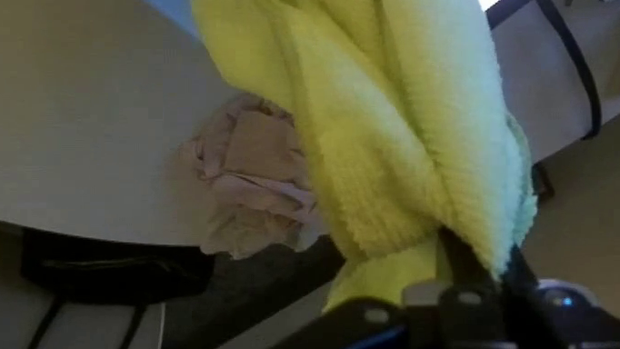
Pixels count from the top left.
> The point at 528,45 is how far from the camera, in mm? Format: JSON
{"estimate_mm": 873}
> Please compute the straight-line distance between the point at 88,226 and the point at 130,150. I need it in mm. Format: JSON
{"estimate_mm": 163}
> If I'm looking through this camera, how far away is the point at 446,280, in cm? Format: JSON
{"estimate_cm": 14.4}
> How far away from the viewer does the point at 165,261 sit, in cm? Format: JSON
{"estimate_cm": 109.7}
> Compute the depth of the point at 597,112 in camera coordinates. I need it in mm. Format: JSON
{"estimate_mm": 990}
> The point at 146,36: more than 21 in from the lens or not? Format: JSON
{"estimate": true}
